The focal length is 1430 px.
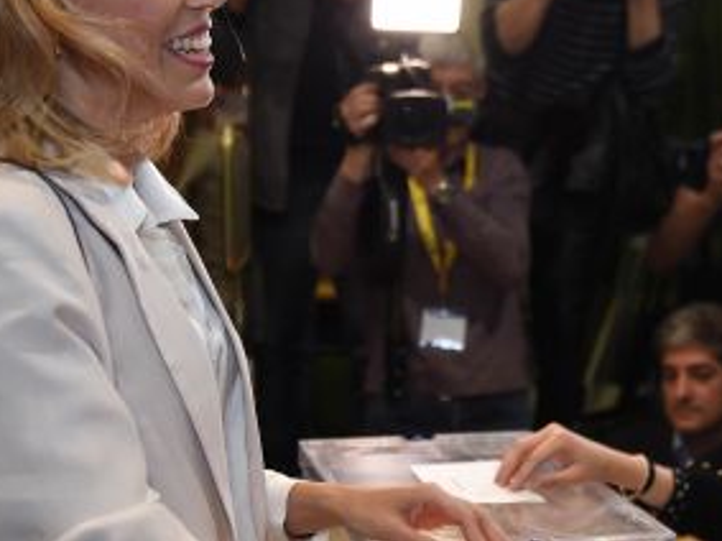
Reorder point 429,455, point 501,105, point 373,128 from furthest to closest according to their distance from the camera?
1. point 501,105
2. point 373,128
3. point 429,455

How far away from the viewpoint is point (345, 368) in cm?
402

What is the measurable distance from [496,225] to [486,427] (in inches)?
17.7

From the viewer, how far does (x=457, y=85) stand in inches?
128

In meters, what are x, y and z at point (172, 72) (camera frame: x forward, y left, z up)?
(1.13, 0.15, 0.15)

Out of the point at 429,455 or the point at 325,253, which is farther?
the point at 325,253

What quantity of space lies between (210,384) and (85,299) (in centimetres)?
13

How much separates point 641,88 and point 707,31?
207 centimetres

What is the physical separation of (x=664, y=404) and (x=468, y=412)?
1.55 ft

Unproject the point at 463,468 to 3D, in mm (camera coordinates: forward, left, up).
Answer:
(1821, -131, -254)

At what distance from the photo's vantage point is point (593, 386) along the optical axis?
12.3ft

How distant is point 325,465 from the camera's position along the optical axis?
1.85 m

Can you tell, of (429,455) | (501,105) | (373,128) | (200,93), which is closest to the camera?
(200,93)

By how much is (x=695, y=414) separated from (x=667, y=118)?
269cm

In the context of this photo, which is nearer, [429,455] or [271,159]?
[429,455]

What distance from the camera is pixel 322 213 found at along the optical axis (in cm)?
296

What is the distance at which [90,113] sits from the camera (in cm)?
110

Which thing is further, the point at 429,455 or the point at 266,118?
the point at 266,118

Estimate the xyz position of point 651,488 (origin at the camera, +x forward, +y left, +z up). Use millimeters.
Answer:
(2046, -424, -318)

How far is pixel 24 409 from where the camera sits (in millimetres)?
919

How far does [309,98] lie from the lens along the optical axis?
10.7 ft

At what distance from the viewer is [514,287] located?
10.2ft
